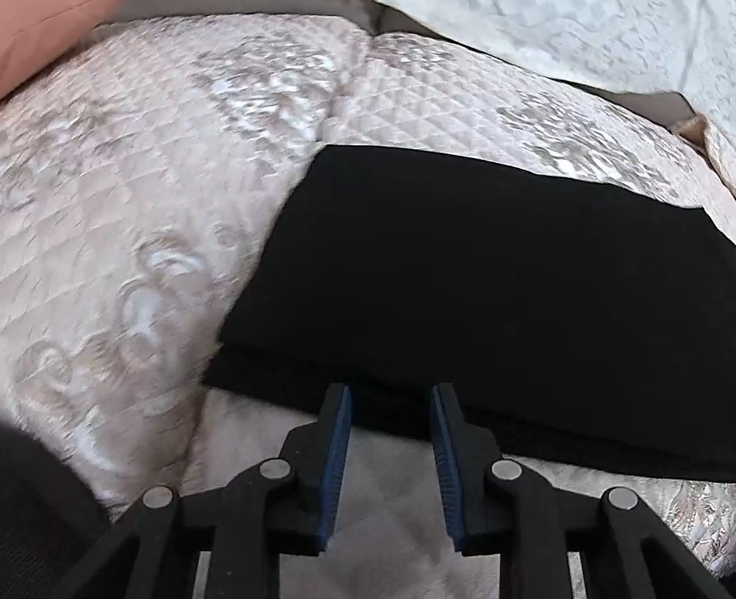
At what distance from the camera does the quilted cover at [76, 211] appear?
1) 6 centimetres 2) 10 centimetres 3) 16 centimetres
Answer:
3
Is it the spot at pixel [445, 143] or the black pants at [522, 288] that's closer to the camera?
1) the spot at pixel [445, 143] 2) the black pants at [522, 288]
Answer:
2
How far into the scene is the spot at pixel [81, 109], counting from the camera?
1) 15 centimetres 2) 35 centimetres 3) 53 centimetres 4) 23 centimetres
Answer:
4
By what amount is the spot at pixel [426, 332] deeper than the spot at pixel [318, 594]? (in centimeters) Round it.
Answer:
5 centimetres
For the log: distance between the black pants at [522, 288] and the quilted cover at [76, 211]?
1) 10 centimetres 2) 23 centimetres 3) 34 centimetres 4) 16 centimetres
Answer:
2
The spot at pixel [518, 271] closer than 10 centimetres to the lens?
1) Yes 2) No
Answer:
2
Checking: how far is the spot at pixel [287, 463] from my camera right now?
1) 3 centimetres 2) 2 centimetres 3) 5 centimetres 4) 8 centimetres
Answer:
4
